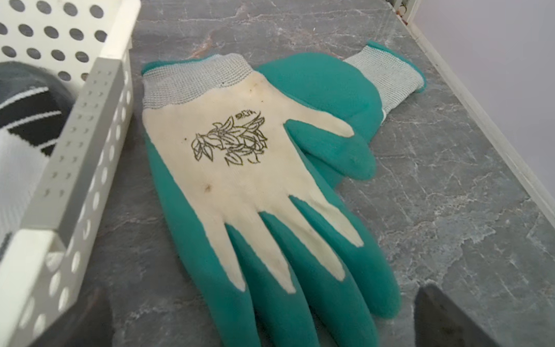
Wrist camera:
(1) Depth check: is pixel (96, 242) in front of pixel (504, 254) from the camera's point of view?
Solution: yes
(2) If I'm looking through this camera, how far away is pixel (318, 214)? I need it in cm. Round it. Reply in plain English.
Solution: Roughly 18 centimetres from the viewpoint.
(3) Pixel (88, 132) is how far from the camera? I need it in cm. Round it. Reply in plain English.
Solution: It's roughly 12 centimetres from the lens.
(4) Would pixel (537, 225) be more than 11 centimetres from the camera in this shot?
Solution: yes
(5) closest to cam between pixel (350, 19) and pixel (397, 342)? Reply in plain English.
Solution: Pixel (397, 342) is closest.
